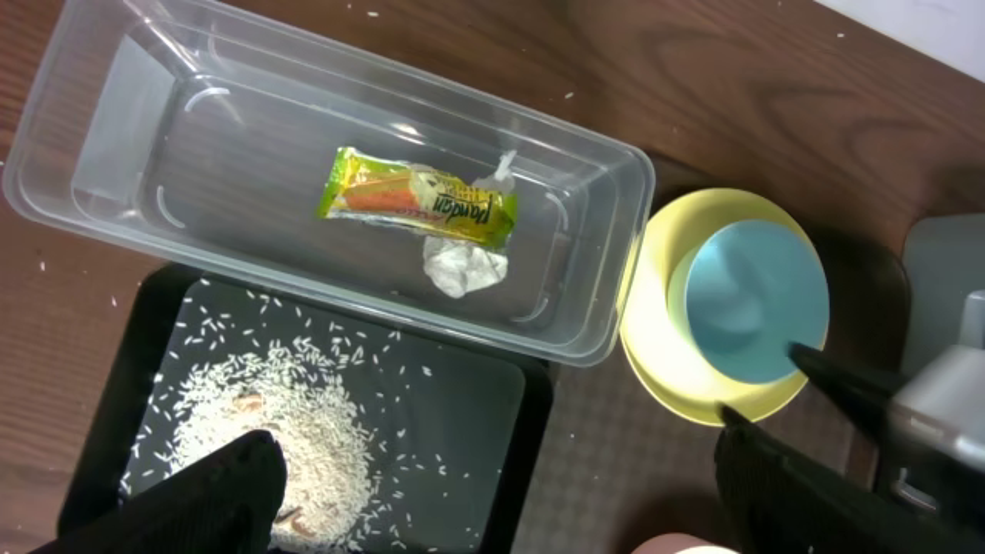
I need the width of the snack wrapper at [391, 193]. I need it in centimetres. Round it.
Something like 4 centimetres.

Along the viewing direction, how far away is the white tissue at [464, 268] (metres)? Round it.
Estimated at 0.34 metres.

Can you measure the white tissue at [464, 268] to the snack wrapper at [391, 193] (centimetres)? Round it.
They're about 7 centimetres apart.

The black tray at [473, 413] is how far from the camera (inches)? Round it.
Its depth is about 15 inches.

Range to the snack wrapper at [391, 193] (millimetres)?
Roughly 339 millimetres.

